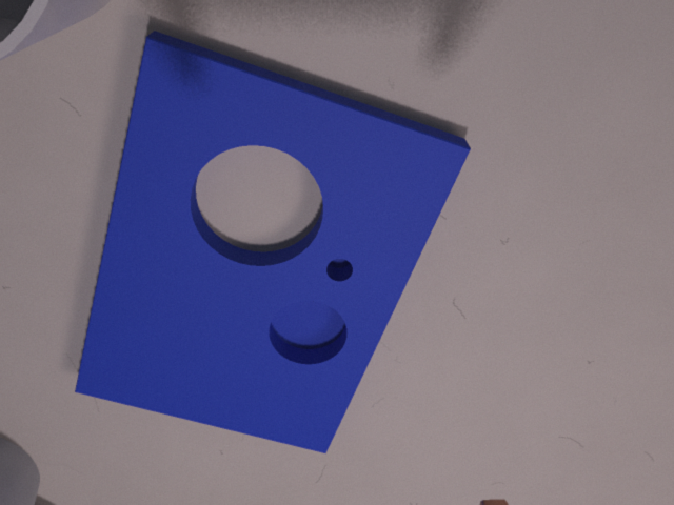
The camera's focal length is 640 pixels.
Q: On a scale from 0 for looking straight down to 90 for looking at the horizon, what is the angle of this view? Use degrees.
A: 29
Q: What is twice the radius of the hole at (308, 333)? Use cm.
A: 4
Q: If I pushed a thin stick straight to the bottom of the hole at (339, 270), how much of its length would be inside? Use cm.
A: 1
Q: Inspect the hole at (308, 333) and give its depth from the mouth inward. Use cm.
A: 1
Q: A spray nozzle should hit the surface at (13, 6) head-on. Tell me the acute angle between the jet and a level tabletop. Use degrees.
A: 90
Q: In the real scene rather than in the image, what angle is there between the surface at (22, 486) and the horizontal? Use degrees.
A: 82
